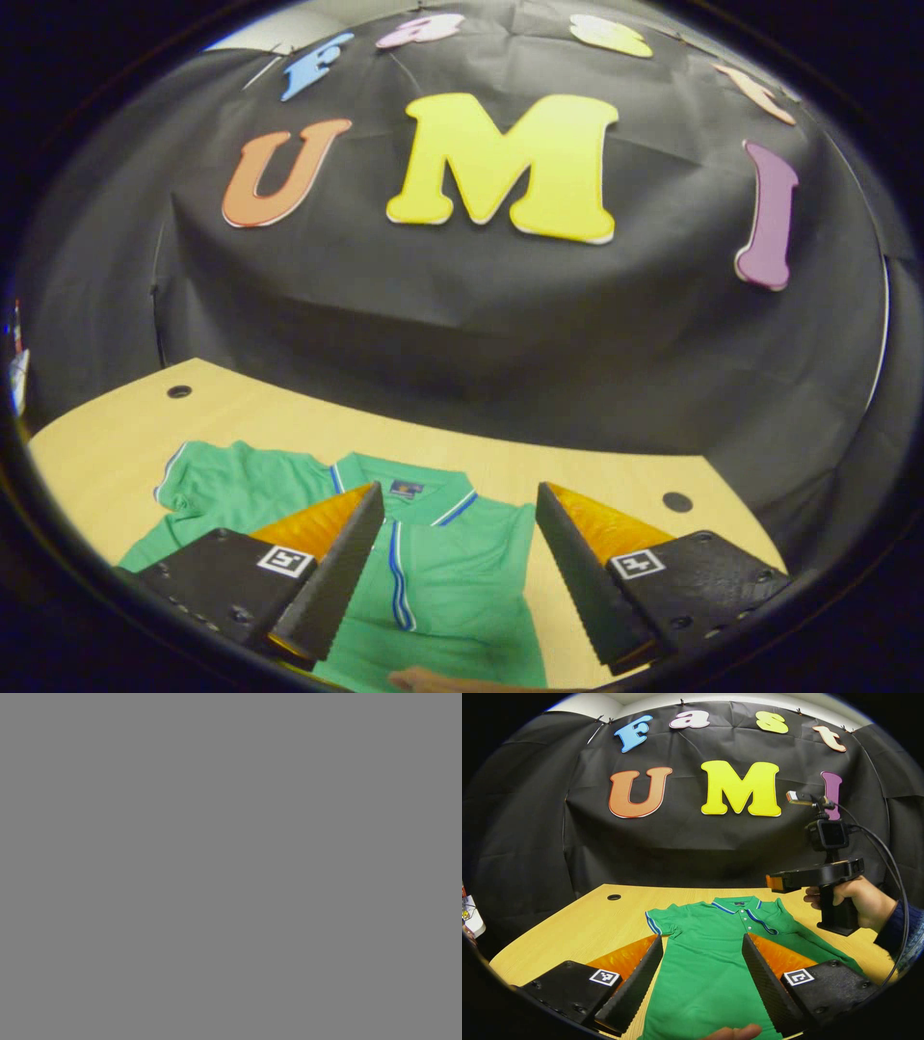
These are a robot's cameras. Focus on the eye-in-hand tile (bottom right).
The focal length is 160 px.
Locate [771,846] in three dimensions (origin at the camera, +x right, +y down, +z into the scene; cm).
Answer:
(28.9, -8.6, 51.6)

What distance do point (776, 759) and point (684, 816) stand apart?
0.46 meters

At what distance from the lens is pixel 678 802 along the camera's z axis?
517 millimetres

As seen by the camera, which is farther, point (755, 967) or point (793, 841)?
point (793, 841)

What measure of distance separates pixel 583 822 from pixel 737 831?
70.6 centimetres

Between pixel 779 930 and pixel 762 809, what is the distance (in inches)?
17.80

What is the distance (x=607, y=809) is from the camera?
1.828 feet

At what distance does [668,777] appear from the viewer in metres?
0.49

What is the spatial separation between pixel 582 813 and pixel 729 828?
692 mm

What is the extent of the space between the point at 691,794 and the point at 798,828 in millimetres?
431

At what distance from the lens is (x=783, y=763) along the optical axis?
39.5cm

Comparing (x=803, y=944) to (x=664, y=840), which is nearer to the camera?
(x=803, y=944)

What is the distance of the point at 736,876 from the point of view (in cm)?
57.3

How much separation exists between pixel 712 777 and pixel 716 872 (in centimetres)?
40.8

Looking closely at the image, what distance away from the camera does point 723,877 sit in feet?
1.90

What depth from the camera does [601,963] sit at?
73 millimetres

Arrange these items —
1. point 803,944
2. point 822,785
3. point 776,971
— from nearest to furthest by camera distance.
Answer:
point 776,971, point 803,944, point 822,785

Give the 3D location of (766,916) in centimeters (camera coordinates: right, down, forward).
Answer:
(19.9, 15.6, 36.9)

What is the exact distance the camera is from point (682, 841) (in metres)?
0.56

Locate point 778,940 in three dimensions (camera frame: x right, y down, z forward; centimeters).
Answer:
(18.1, 18.4, 26.2)

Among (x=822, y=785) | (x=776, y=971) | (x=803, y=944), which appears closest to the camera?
(x=776, y=971)

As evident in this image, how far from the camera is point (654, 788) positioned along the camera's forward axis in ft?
1.66

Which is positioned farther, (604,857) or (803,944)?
(604,857)
